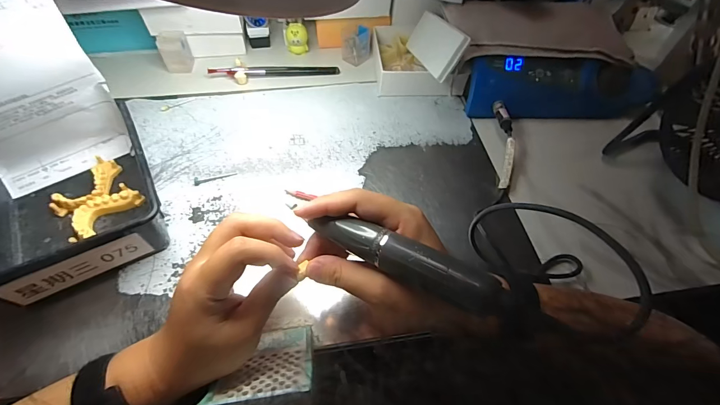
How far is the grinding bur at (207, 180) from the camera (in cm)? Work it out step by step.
Edge pixels: (193, 180), (236, 174)
Actual size ≈ 5.1 cm
Apparent size = sqrt((236 - 193)^2 + (180 - 174)^2) = 43 px
Focal length ≈ 350 px
Depth = focal length * actual size / apparent size = 350 * 5.1 / 43 = 41.5 cm
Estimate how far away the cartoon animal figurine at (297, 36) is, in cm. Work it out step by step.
Edge pixels: (296, 21), (296, 54)
Actual size ≈ 5.2 cm
Apparent size = 54 - 21 = 33 px
Depth = focal length * actual size / apparent size = 350 * 5.2 / 33 = 55.2 cm
